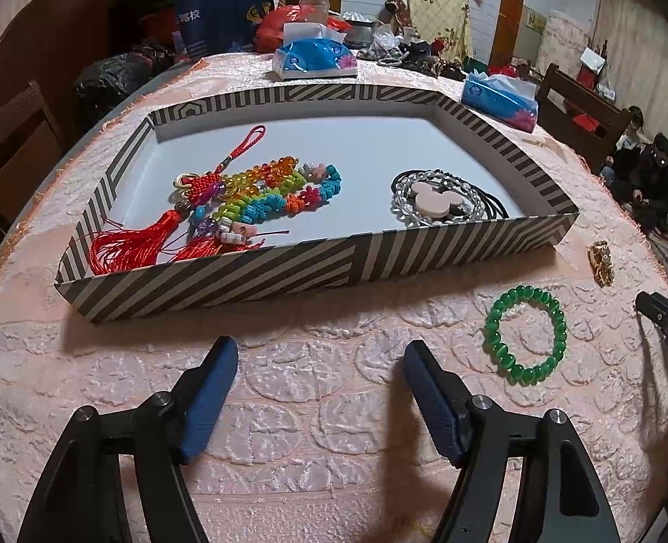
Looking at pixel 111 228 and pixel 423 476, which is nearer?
pixel 423 476

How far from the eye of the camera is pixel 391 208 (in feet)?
0.606

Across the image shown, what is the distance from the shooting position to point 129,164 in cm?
17.9

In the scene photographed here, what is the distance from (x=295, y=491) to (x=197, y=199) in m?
0.170

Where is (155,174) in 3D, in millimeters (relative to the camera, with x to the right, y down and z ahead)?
(-152, -85, 202)

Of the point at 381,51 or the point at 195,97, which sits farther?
the point at 381,51

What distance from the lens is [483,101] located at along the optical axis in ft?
1.187

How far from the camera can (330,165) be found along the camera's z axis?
19.2cm

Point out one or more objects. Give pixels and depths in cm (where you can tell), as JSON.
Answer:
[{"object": "green bead bracelet", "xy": [525, 333]}, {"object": "red tasselled knot charm", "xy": [194, 202]}, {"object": "striped shallow box", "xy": [230, 282], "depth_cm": 11.6}, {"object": "clear bead bracelet", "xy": [440, 198]}, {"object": "dark blue bag", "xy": [205, 14]}]

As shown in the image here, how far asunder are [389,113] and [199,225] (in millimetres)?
253

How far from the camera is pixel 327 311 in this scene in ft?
0.445

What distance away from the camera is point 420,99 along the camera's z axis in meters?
0.286

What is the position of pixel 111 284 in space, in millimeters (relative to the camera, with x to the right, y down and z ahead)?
(-95, 5, 96)

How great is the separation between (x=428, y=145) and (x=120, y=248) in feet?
0.880

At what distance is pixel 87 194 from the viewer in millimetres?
186

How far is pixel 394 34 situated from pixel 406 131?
22.41 inches

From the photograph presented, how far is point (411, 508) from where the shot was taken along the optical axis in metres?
0.081

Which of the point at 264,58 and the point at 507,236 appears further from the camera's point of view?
the point at 264,58
